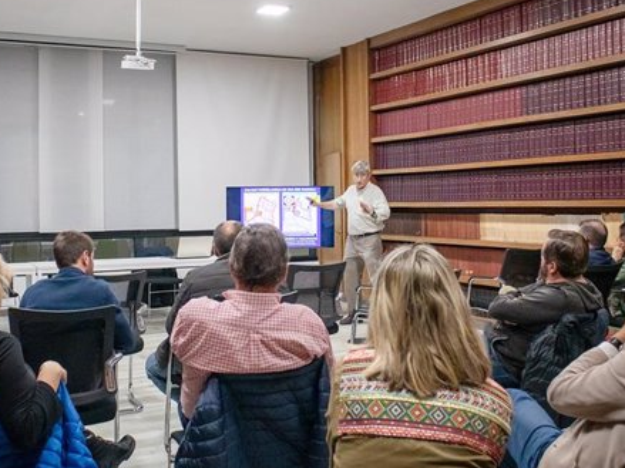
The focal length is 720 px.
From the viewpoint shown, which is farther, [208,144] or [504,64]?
[208,144]

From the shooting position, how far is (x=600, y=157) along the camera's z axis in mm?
5653

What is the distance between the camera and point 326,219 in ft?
26.1

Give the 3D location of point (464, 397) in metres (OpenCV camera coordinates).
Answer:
(0.29, 0.31, 1.44)

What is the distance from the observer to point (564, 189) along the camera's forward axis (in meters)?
6.04

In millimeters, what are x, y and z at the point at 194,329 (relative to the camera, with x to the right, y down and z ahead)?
(-327, 264, 1983)

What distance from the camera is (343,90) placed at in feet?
27.0

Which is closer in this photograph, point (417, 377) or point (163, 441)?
point (417, 377)

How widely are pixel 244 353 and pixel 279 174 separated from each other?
22.4 ft

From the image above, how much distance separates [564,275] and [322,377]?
4.40 feet

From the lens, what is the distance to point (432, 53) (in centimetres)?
716

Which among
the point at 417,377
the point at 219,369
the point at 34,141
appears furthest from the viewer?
the point at 34,141

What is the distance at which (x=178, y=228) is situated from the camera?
809cm

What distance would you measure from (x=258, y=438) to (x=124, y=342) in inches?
46.0

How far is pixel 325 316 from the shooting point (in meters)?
4.95

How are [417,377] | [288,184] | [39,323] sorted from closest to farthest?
1. [417,377]
2. [39,323]
3. [288,184]

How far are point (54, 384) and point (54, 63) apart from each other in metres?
6.21

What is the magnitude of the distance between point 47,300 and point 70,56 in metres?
5.27

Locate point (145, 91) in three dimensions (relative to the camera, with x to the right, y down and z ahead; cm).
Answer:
(-185, -158, 787)

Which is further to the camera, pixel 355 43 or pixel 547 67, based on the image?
pixel 355 43

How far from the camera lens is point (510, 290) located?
3.12 m

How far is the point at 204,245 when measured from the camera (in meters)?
8.35

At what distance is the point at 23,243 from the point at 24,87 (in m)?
1.64
